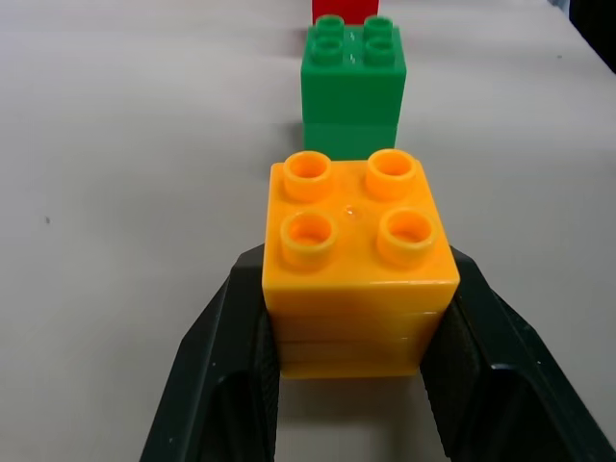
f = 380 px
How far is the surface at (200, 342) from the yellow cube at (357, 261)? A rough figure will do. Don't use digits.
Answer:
One inch.
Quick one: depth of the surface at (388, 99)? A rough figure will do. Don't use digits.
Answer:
Five inches.
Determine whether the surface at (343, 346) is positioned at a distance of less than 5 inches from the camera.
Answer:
Yep.
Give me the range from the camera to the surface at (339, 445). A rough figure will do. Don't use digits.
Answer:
Three inches.
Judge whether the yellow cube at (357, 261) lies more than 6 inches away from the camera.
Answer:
Nope.
